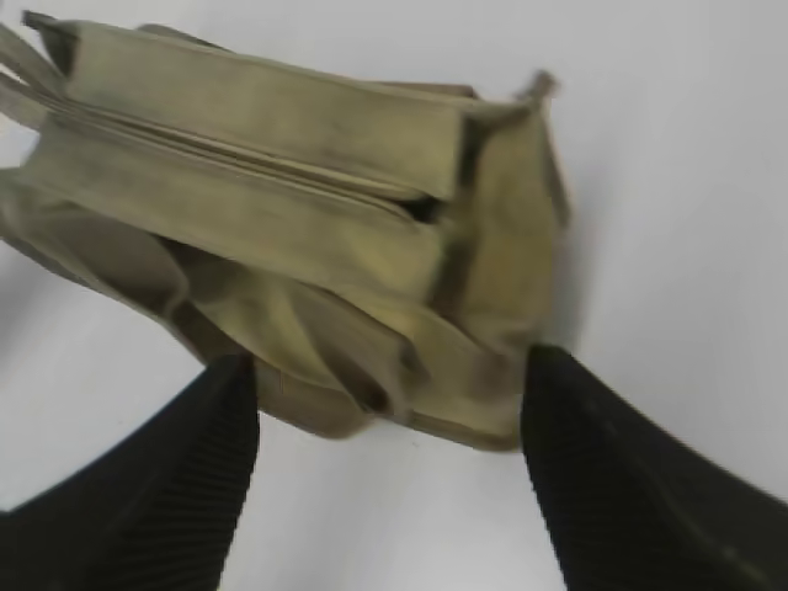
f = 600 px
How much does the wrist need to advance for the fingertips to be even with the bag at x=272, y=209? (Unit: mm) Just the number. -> 135
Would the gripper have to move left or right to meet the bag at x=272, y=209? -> left
